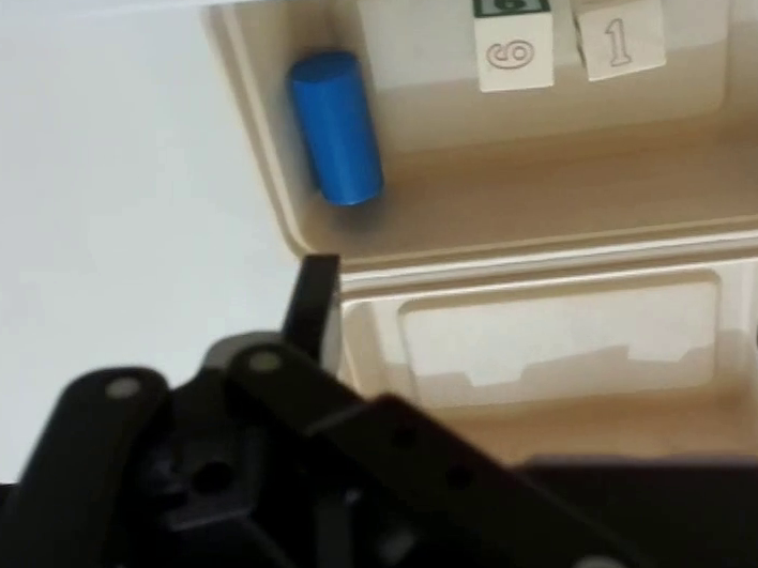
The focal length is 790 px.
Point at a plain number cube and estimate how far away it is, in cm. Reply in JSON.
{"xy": [620, 44], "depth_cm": 33.5}
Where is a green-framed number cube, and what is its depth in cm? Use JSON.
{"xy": [513, 55], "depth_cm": 33.3}
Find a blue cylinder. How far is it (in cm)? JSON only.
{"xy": [338, 128], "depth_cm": 33.9}
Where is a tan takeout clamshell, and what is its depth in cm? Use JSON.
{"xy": [620, 190], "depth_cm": 36.3}
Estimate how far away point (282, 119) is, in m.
0.325
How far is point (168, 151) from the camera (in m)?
0.375
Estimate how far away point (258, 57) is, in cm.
29.9
